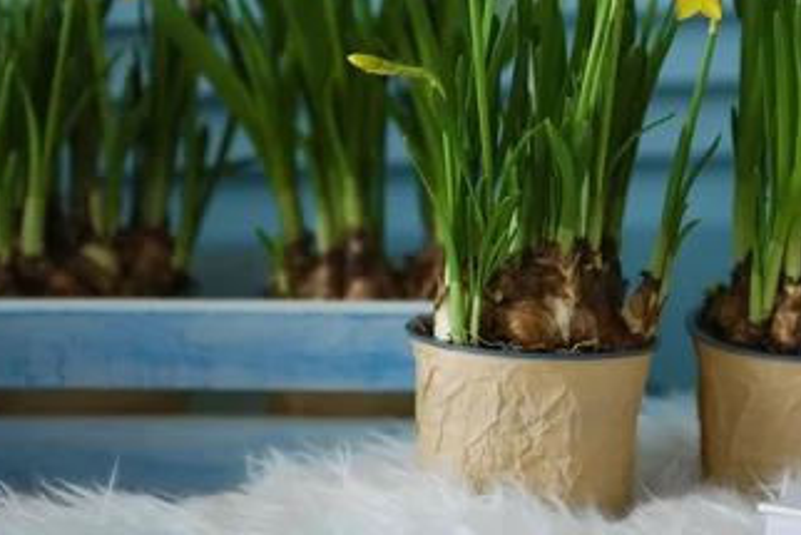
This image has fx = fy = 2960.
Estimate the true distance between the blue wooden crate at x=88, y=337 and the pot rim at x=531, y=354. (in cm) 23.6 cm.
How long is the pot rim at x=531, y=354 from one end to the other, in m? 0.102 m.
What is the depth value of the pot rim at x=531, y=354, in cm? 124.7 cm.
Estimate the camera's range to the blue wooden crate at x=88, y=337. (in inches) 53.6 in.
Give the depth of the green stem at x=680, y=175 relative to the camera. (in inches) 51.5 in.
